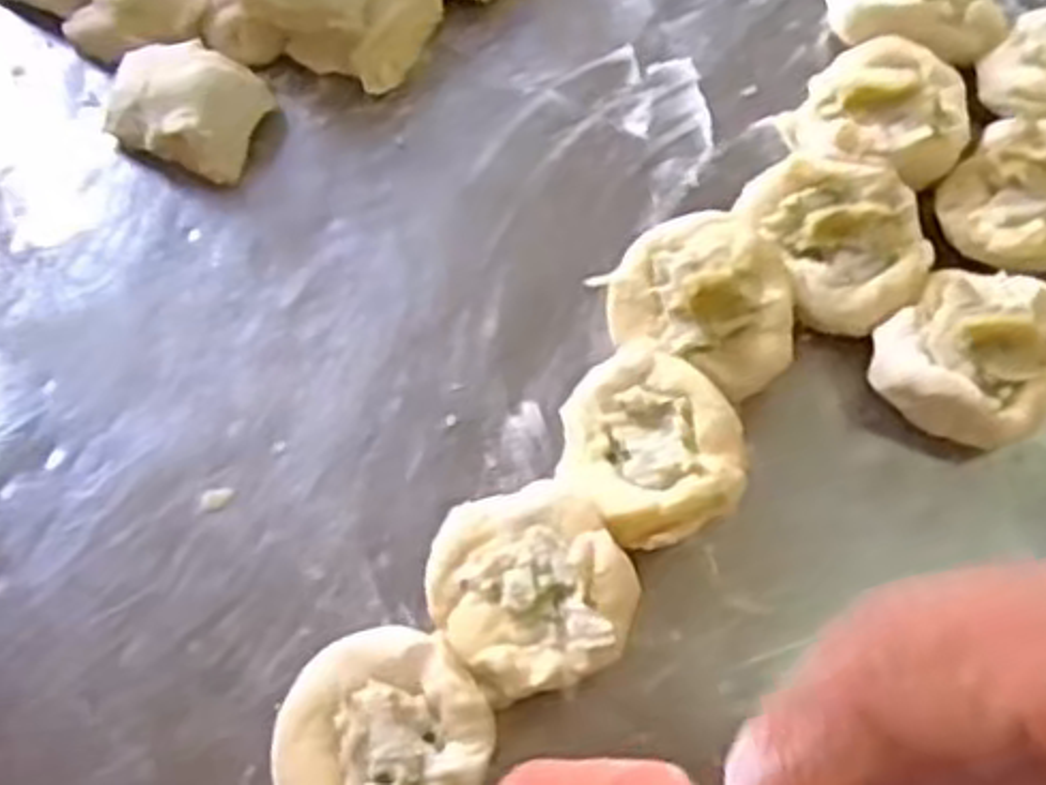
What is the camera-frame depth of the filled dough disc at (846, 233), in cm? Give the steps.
Edges: (791, 153), (892, 315)
Actual size parallel to the image plane: about 5.6 cm
Size in pixels = sqrt((892 - 791)^2 + (315 - 153)^2) = 191 px
Focal length: about 1300 px
Distance from the camera = focal length * actual size / size in pixels = 1300 * 5.6 / 191 = 38.1 cm
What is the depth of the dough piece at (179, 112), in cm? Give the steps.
Edges: (116, 72), (252, 137)
Actual size parallel to the image plane: about 5.0 cm
Size in pixels = sqrt((252 - 116)^2 + (137 - 72)^2) = 151 px
Distance from the camera = focal length * actual size / size in pixels = 1300 * 5.0 / 151 = 43.0 cm
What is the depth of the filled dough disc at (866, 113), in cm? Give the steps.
Edges: (808, 82), (972, 136)
Actual size parallel to the image plane: about 5.3 cm
Size in pixels = sqrt((972 - 808)^2 + (136 - 82)^2) = 173 px
Distance from the camera = focal length * actual size / size in pixels = 1300 * 5.3 / 173 = 39.8 cm
